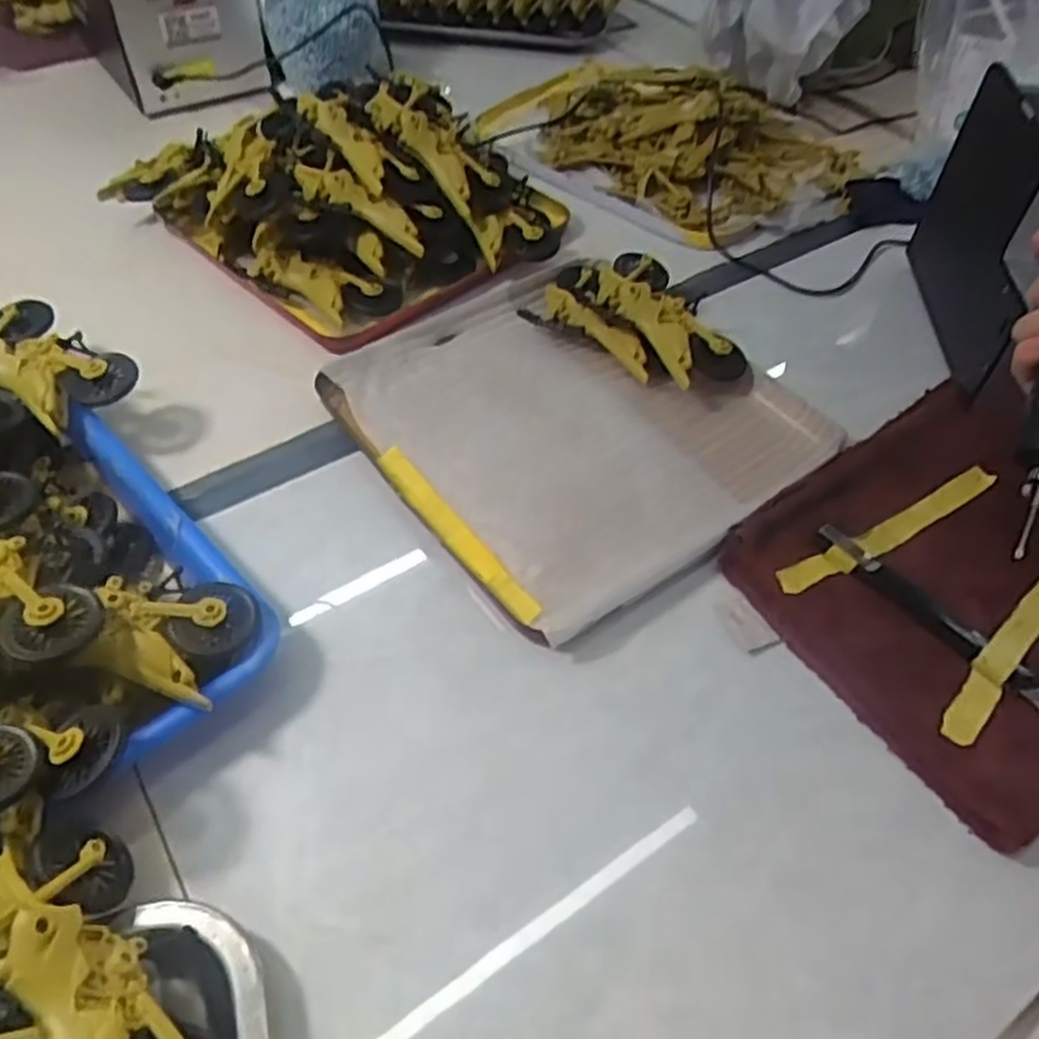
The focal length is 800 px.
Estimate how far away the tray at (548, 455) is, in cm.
48.9
